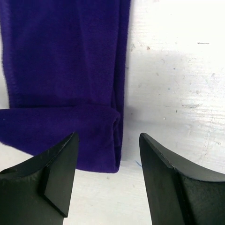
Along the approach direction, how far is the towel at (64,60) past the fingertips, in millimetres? 91
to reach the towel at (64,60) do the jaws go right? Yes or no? no
